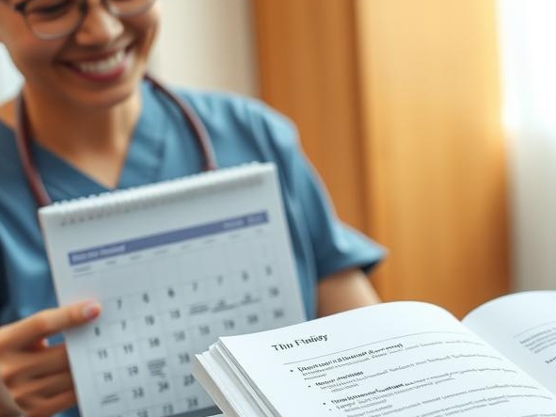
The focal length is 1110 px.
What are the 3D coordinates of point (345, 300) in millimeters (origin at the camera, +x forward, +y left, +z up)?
(1216, -74, -101)

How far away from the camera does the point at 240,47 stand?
2481 millimetres

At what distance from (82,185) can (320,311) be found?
296mm

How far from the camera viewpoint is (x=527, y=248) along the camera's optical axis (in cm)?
221

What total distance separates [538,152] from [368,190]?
337 mm

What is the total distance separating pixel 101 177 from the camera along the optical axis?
1155 millimetres

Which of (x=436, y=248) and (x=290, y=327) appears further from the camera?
(x=436, y=248)

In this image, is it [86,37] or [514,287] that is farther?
[514,287]

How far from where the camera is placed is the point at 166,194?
0.88 metres

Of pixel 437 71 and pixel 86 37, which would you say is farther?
pixel 437 71

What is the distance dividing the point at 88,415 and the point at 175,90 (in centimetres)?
51

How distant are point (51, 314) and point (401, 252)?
1399 mm

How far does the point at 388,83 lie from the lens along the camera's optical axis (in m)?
2.14

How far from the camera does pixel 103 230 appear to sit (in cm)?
86

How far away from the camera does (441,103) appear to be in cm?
219

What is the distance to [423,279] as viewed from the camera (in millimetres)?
2205

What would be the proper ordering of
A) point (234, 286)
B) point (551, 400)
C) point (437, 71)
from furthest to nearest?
point (437, 71) > point (234, 286) > point (551, 400)

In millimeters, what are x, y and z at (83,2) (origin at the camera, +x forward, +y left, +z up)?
(1081, 189, 200)

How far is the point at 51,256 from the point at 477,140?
1.49 meters

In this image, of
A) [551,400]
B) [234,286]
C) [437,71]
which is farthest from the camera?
[437,71]

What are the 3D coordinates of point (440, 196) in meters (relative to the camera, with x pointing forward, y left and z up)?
(2.20, -0.32, 0.02)

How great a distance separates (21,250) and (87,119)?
17cm

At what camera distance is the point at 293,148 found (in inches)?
48.8
